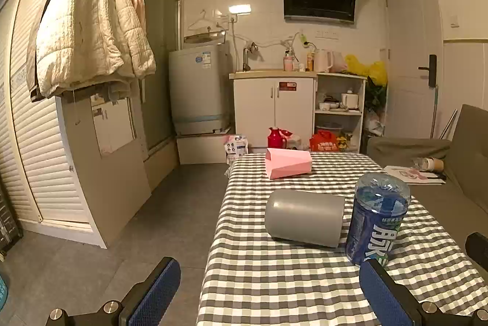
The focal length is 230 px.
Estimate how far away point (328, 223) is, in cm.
26.8
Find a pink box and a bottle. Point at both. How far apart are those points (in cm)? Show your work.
Pink box: pixel (282, 163), depth ≈ 47.0 cm
Bottle: pixel (381, 196), depth ≈ 22.6 cm
Offset across the image ≈ 11.9 cm
Depth offset = 47.0 - 22.6 = 24.4 cm
Total distance = sqrt(offset across the image^2 + depth offset^2) = sqrt(11.9^2 + 24.4^2) = 27.1 cm
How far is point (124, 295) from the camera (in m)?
0.735
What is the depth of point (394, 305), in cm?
7.0
